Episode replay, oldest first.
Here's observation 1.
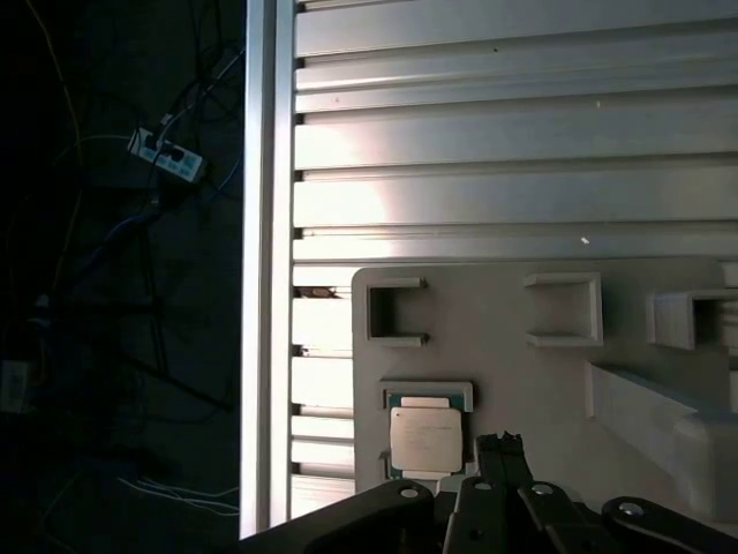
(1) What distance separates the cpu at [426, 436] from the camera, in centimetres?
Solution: Looks like 26.1 cm.
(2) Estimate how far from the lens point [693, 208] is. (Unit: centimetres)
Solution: 24.5 cm from the camera.
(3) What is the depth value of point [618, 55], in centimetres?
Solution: Depth: 25.5 cm.
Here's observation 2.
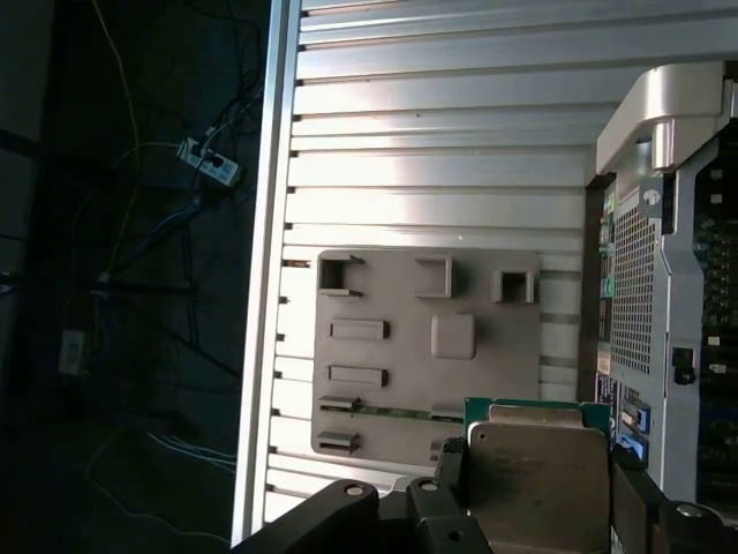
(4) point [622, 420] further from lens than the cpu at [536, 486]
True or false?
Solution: True.
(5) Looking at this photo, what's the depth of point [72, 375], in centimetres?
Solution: It's roughly 154.3 cm from the lens.
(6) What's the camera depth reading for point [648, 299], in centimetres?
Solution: Maybe 25.6 cm.
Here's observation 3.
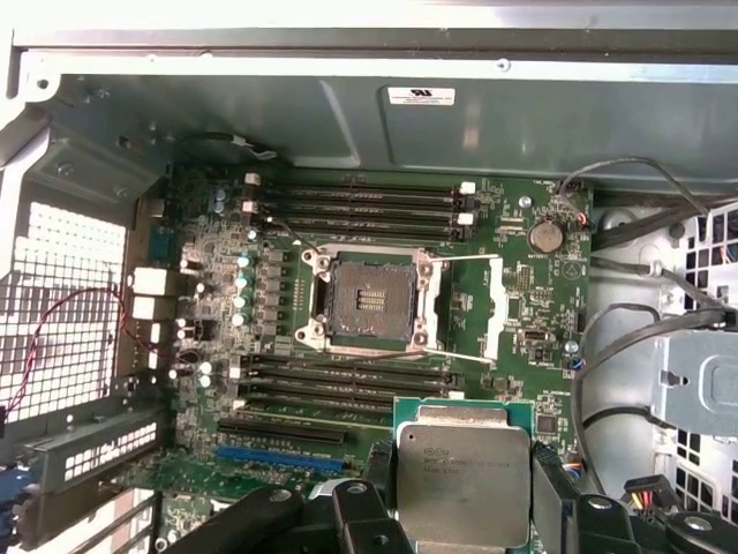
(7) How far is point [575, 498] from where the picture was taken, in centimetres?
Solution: Roughly 11.1 cm from the viewpoint.
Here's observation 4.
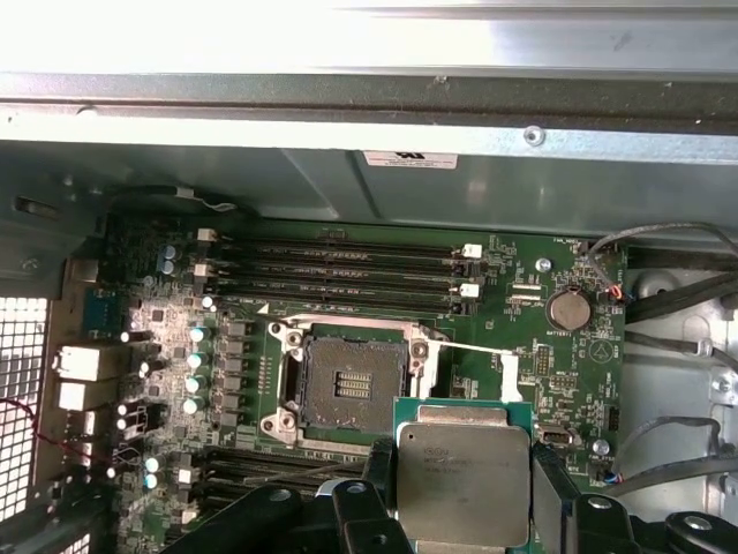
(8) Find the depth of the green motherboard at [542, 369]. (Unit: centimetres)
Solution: 24.4 cm from the camera.
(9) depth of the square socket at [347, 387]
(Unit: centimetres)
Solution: The square socket at [347, 387] sits about 25.4 cm away.
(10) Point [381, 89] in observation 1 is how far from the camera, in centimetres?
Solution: 28.8 cm.
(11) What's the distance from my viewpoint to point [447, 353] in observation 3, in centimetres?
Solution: Looks like 29.8 cm.
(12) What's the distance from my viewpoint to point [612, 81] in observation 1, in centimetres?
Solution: Point [612, 81] in observation 1 sits about 25.5 cm away.
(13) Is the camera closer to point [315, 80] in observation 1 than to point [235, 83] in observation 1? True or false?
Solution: True.
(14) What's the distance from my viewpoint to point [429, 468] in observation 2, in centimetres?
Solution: Close to 36.5 cm.
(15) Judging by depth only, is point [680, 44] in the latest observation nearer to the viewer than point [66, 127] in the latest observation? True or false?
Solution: False.
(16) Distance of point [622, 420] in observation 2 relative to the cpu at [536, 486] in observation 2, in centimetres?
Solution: ~17.4 cm
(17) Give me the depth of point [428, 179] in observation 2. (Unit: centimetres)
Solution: Maybe 39.2 cm.
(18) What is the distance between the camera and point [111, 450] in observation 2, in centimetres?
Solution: 147.2 cm, roughly.
